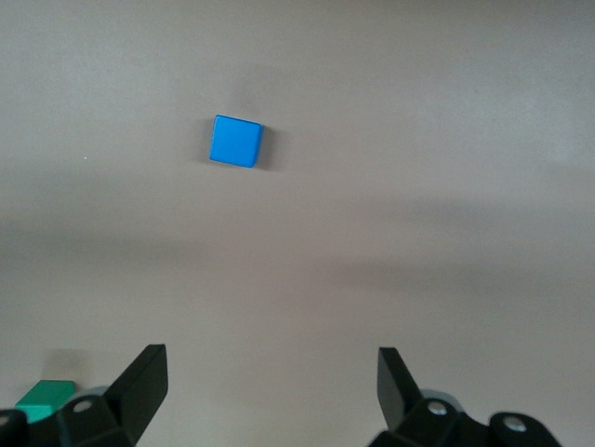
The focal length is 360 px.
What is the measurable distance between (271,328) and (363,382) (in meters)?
0.162

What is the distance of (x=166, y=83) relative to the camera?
1.379 feet

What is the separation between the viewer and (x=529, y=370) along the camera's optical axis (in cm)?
53.0

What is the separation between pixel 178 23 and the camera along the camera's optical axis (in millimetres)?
404

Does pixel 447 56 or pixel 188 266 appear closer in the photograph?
pixel 447 56

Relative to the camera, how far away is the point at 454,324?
508mm

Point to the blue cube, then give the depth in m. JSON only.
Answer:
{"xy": [236, 142], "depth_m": 0.391}

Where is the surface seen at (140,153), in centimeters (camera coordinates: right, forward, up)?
(-19.6, 44.1, 8.8)

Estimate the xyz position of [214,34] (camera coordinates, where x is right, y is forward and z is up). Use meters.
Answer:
(-0.098, 0.407, 0.216)

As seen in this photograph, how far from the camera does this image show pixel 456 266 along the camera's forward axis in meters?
0.486

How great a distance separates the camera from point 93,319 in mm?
499

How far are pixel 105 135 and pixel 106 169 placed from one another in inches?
1.60

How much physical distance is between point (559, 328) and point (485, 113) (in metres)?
0.329

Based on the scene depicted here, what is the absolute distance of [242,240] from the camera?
47.2 cm

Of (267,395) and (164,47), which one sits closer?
(164,47)

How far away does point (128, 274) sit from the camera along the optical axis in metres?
0.482

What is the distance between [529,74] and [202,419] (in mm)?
648
